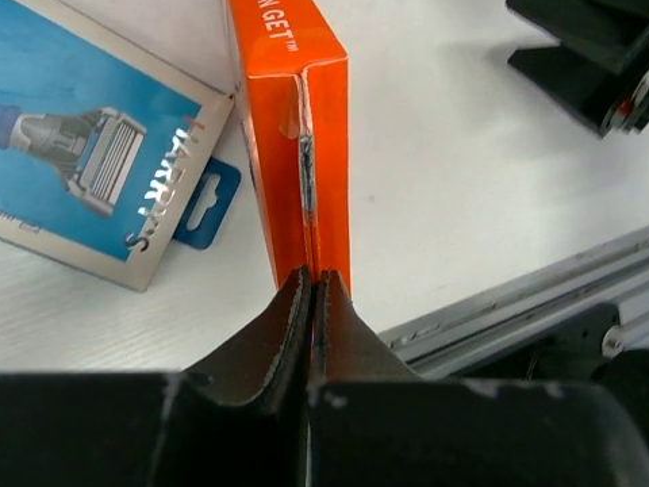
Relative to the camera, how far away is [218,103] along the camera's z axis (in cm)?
28.1

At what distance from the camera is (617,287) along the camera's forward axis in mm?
486

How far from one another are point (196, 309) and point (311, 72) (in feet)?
0.757

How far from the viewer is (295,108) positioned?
4.59 inches

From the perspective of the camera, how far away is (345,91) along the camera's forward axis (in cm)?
11.8

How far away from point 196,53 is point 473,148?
0.213m

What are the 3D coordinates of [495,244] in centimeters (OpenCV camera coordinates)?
(13.4, 0.0, 41.4)

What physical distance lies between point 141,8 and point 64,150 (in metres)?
0.098

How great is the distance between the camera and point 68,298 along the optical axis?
287mm

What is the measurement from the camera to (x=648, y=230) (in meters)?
0.504

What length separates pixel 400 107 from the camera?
0.369 meters

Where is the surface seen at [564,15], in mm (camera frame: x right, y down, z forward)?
(134, -127, 285)

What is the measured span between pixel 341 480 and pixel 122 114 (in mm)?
263

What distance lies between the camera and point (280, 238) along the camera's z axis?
149 millimetres

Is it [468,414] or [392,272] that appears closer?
[468,414]

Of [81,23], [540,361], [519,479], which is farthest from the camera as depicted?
[540,361]

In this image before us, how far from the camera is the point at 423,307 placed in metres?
0.388

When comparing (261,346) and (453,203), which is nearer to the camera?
(261,346)

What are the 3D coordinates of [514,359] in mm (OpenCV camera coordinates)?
(151, 91, 421)

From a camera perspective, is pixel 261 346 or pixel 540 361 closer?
pixel 261 346

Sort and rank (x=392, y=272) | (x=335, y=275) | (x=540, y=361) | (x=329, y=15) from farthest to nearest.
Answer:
(x=540, y=361) → (x=392, y=272) → (x=329, y=15) → (x=335, y=275)

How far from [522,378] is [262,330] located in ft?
1.235

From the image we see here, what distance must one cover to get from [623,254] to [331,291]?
470mm
